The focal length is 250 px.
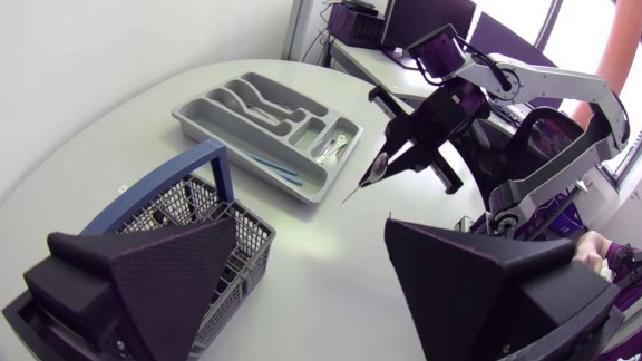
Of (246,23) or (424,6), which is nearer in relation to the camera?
(246,23)

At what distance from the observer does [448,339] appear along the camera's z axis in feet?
0.186

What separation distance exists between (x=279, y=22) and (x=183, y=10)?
2.026 ft

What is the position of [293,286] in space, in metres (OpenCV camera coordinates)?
(-0.039, 0.156, 0.344)

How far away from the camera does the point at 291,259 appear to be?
14.76 inches

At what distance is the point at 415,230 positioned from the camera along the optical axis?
83 mm

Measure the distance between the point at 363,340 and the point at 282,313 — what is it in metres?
0.123

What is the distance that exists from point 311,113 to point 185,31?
1.621 ft

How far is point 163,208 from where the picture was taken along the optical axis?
244 millimetres

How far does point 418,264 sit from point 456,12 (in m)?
1.577

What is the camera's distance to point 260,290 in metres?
0.328

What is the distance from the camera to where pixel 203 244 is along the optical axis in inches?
3.06

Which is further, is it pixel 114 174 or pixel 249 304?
pixel 114 174

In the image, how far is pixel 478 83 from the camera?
253mm

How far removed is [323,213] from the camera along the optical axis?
0.450 metres

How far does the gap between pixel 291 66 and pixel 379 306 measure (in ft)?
2.686

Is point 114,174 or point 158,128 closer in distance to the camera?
point 114,174

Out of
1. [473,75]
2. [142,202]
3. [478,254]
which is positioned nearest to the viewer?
[478,254]

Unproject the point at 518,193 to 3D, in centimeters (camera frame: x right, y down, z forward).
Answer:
(33.4, 3.0, 33.1)

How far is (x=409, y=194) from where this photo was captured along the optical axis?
1.766 feet

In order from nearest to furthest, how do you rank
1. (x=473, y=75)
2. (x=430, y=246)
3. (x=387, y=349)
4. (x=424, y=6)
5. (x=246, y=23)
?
(x=430, y=246), (x=473, y=75), (x=387, y=349), (x=246, y=23), (x=424, y=6)

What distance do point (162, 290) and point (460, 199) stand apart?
651 millimetres

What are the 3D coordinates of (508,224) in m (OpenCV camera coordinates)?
(0.322, 0.083, 0.342)
